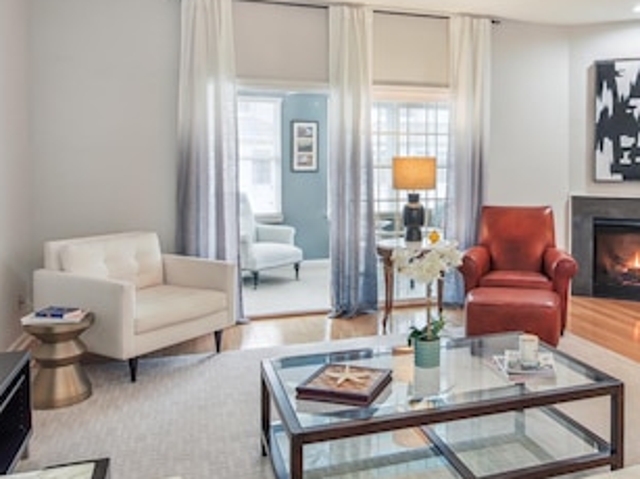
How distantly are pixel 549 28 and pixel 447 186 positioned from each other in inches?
74.4

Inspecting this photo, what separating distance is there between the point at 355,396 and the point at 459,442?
60 centimetres

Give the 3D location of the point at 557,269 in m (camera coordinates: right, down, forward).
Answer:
(1.68, 0.21, 4.05)

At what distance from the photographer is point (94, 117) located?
476cm

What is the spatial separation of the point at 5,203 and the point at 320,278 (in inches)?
134

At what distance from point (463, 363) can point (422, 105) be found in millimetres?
3182

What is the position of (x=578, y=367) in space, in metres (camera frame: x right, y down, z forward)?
(1.18, 0.58, 2.65)

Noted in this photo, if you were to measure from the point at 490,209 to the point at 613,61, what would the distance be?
2034 mm

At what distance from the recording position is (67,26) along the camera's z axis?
4.63 meters

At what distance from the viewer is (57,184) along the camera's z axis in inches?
188

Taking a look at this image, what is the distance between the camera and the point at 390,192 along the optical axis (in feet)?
17.8

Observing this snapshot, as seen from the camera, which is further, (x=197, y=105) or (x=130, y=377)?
(x=197, y=105)

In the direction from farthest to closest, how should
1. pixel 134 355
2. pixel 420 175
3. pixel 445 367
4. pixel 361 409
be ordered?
pixel 420 175 → pixel 134 355 → pixel 445 367 → pixel 361 409

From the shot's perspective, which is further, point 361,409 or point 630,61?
point 630,61

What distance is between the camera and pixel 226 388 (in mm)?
3657

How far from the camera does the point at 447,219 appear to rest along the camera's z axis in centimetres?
537

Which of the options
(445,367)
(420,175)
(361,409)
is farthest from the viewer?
(420,175)

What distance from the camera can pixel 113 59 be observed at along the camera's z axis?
4.73m

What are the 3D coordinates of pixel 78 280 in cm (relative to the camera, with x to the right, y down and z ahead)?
(-136, 21, 374)

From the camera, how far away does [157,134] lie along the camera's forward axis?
488 cm

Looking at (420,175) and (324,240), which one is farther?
(324,240)

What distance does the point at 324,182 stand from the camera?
7357 millimetres

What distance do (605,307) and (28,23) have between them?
5189mm
